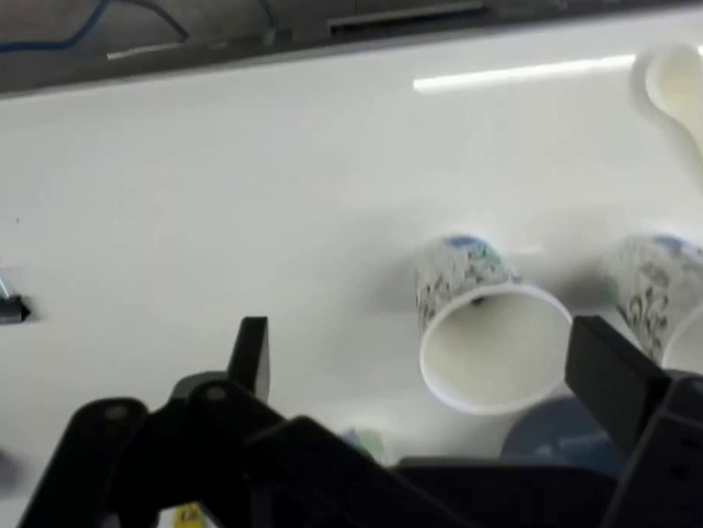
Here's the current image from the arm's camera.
**Question:** Which lies at the greater depth: point (430, 479) or point (57, 139)?
**Answer:** point (57, 139)

**Question:** Camera-to-point (284, 377) range (cm)? Just the number.
**Answer:** 46.1

**Question:** Measure point (61, 137) to point (198, 164), straight line. Use cm. Just the number.
**Answer:** 9.2

**Question:** Is point (61, 137) nearer the camera than point (393, 513), or is it the reverse?
**Answer:** point (393, 513)

**Question:** Can you tell how far point (431, 24) is from the camera (cm)? Just the number.
**Answer:** 41.4

